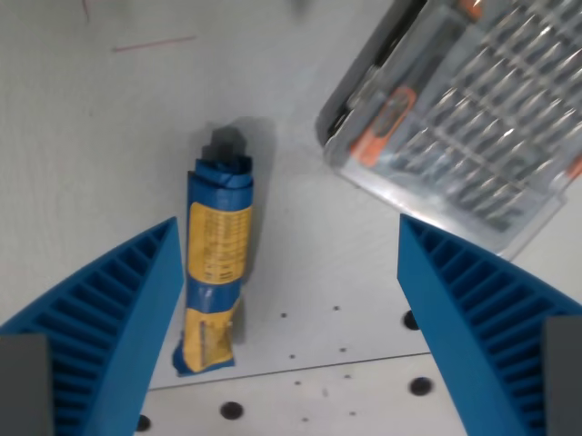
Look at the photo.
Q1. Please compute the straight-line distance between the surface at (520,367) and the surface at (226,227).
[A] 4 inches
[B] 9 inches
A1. B

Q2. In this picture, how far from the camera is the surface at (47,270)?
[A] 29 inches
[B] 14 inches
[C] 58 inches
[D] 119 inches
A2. B

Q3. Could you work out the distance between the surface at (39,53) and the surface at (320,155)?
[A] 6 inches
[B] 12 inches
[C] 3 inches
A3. A

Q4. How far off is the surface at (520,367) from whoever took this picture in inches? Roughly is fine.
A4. 4 inches

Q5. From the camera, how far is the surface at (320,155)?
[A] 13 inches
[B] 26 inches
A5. A

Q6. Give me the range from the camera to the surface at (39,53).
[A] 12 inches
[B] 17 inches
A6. A

